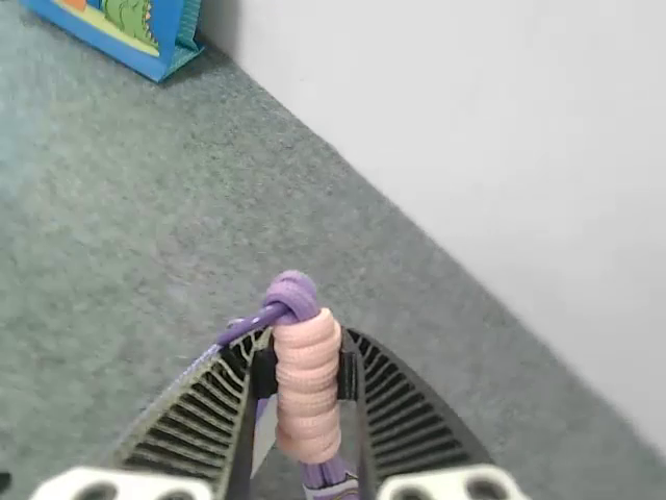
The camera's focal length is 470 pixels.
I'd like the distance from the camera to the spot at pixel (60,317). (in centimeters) 38.1
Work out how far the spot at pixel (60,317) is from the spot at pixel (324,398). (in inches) 13.1
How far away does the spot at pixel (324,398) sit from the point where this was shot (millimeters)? 125
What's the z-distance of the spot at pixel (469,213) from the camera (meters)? 0.504
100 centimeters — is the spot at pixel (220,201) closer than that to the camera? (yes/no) Yes
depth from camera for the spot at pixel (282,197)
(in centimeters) 51.3
